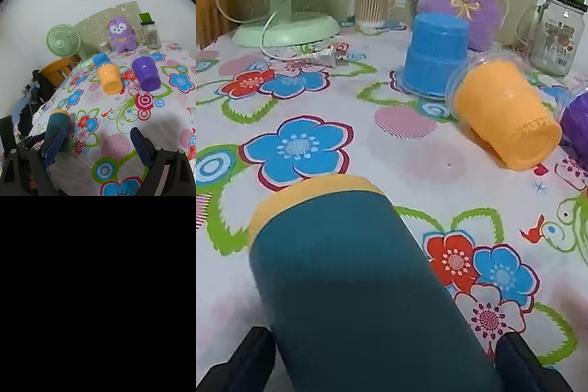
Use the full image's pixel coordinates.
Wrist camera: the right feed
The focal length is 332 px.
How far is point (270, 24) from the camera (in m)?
0.402
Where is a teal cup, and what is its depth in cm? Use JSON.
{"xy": [374, 341], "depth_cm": 8.9}
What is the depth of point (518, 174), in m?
0.240
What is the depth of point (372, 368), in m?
0.085
